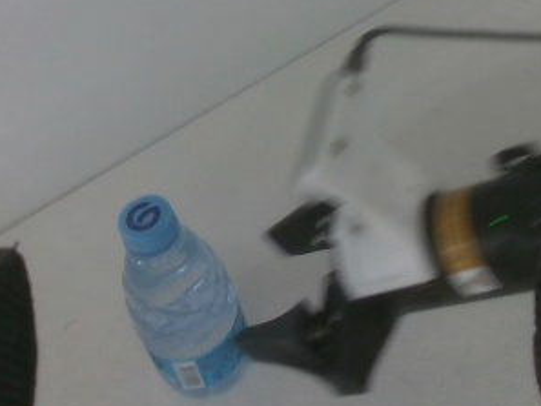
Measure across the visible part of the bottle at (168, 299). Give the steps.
True size ≈ 5.9 cm
Endpoints: (134, 317), (225, 272)
Size in pixels = sqrt((225 - 134)^2 + (317 - 272)^2) = 102 px
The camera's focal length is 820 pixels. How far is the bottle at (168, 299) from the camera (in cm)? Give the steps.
Distance = focal length * true size / size in pixels = 820 * 5.9 / 102 = 47.4 cm
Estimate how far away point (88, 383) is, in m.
0.580
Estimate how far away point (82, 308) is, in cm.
62.7
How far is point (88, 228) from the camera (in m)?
0.683
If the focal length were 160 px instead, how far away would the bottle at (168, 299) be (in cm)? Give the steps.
Distance = focal length * true size / size in pixels = 160 * 5.9 / 102 = 9.3 cm
